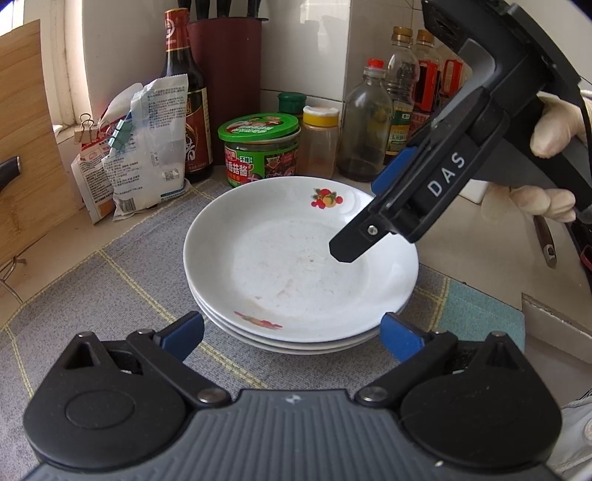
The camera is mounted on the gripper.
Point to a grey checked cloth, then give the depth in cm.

122,266, 23.9 cm

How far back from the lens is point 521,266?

26.5 cm

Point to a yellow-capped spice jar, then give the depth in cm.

320,143, 34.6 cm

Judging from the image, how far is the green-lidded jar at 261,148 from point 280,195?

7.4 cm

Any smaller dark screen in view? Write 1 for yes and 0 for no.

0

